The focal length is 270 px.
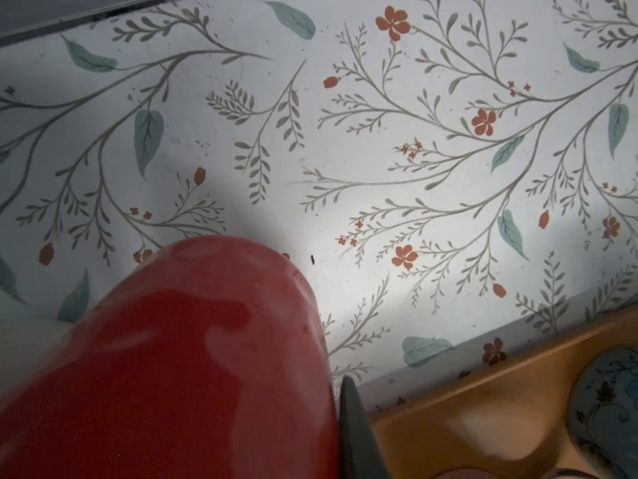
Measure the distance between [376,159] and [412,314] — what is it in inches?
3.49

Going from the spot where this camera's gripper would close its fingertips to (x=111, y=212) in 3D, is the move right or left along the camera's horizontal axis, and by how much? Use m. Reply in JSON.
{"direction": "left", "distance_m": 0.113}

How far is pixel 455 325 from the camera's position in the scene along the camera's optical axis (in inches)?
6.34

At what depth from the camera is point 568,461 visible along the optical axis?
0.17m

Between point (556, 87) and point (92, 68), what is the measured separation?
0.871 feet

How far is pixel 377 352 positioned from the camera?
0.16 m

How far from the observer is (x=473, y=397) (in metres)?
0.16

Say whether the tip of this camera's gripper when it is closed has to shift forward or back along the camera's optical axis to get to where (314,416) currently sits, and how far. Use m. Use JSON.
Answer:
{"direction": "back", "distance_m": 0.033}

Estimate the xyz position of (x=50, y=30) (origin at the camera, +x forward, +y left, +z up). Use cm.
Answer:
(14.3, 13.7, 10.0)

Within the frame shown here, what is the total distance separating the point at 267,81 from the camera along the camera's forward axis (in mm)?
150

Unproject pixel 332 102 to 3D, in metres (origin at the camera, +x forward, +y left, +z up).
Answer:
(0.152, -0.008, 0.073)

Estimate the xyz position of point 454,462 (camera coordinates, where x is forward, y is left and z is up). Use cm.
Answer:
(16.0, -8.2, -12.6)

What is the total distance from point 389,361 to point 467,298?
60mm

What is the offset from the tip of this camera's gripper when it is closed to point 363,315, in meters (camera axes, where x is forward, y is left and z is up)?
(0.063, -0.024, 0.009)

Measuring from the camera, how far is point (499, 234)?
0.16m

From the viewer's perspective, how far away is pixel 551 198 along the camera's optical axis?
16.3 cm

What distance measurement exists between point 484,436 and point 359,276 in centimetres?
12.1

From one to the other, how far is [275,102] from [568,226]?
0.19 meters

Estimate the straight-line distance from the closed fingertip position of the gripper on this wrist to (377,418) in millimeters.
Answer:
81

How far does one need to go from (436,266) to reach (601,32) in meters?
0.17

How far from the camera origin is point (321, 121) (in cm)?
15.2

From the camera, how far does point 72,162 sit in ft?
0.47
